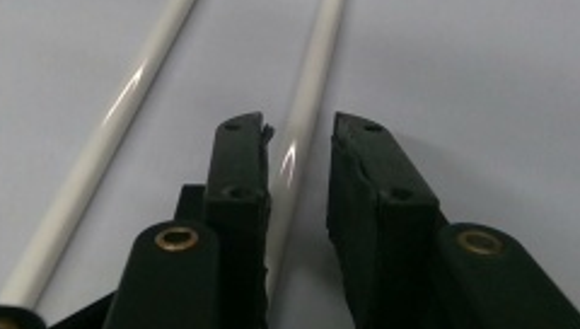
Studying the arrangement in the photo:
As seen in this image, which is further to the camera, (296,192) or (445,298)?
(296,192)

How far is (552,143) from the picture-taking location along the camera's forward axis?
0.121 m

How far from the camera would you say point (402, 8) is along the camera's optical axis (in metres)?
0.132

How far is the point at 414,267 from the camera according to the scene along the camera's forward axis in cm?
7.4

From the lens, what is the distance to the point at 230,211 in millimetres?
71

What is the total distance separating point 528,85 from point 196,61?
0.257ft

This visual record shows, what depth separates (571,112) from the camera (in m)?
0.124

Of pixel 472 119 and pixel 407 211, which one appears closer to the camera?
pixel 407 211

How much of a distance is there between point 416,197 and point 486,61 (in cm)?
6.8

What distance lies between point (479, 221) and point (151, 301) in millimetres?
80

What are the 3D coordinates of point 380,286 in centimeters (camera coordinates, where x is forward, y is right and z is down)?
(7.5, 1.2, 1.6)

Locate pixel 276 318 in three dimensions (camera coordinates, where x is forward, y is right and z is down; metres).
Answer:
(0.110, -0.003, 0.031)

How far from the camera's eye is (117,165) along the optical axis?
118 millimetres

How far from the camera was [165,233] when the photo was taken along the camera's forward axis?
0.227 ft

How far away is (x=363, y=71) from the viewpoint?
127 mm

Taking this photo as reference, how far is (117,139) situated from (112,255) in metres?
0.027

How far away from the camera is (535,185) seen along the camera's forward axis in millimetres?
118

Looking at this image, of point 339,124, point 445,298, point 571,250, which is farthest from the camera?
point 571,250

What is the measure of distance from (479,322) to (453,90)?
7.6cm

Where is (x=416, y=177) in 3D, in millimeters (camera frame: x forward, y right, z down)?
(77, 18, 2)

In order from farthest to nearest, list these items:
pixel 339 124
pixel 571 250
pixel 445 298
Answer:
1. pixel 571 250
2. pixel 339 124
3. pixel 445 298
